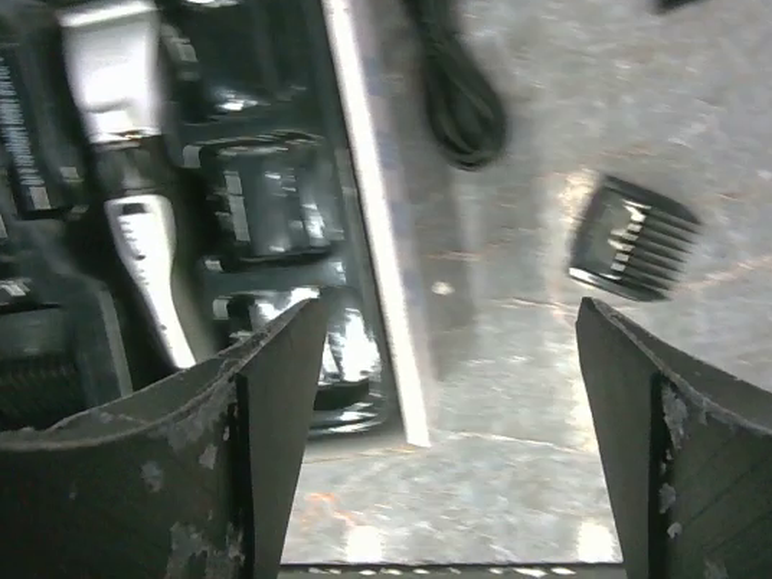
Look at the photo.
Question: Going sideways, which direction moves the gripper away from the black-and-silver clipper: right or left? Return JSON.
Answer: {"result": "right"}

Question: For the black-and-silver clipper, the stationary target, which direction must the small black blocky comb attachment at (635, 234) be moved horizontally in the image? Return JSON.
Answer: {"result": "left"}

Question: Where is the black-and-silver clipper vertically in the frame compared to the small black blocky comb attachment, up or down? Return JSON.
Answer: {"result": "up"}

